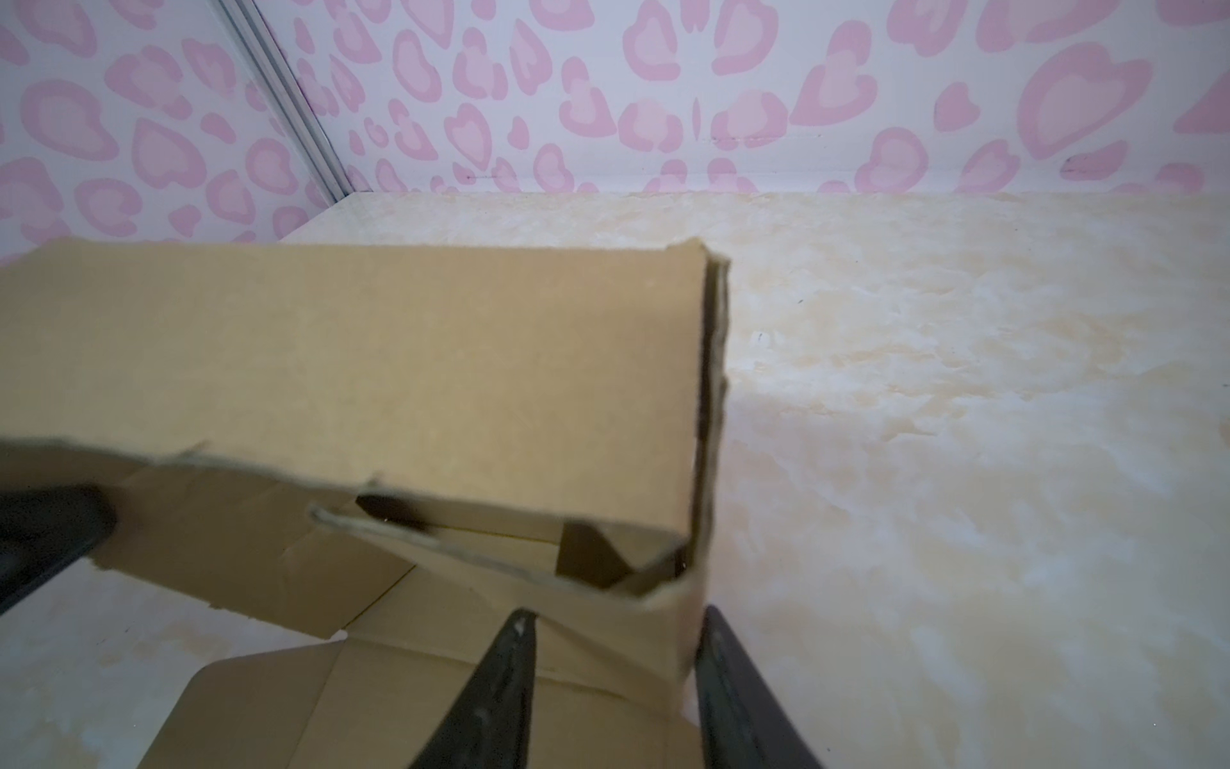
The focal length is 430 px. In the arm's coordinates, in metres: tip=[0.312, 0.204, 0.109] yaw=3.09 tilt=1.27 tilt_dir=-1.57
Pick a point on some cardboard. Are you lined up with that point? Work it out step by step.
Cardboard: pixel (391, 444)
Where the gripper would land if lowered vertically: (606, 632)
Offset right in the picture ≈ -0.018 m
Offset up in the picture ≈ 0.004 m
Picture right, in the arm's axes = (cos(yaw), sin(yaw)) = (cos(3.09), sin(3.09)) = (-0.999, 0.052)
Picture up, in the arm's axes = (-sin(yaw), cos(yaw)) = (-0.052, -0.999)
Move = offset right * picture right + offset up * picture up = -0.018 * (-0.999, 0.052) + 0.004 * (-0.052, -0.999) = (0.018, -0.005) m
Goal = tip + move = (0.312, 0.204) + (0.018, -0.005) = (0.330, 0.199) m
Length of the move = sqrt(0.018^2 + (-0.005)^2) = 0.019 m
Lined up (within 0.02 m)? 0.019 < 0.02, so yes
